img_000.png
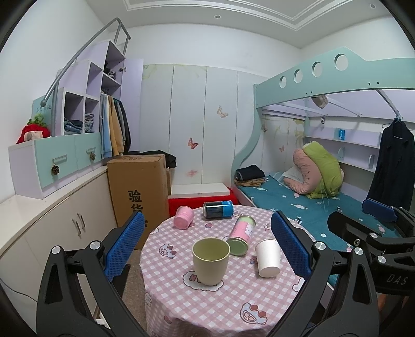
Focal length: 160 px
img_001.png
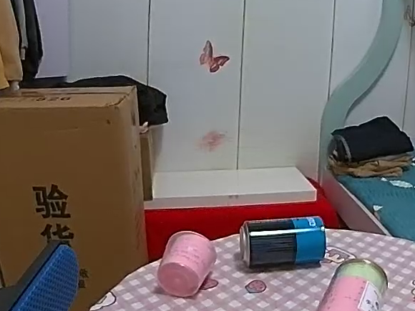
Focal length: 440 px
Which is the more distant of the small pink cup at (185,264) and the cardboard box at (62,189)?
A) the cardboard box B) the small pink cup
A) the cardboard box
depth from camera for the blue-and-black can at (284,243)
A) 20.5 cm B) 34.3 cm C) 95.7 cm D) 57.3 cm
D) 57.3 cm
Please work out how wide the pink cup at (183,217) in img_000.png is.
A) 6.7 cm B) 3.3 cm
A) 6.7 cm
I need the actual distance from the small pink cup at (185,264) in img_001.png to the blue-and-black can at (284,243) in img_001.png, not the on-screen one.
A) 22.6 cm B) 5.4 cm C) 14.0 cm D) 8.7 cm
C) 14.0 cm
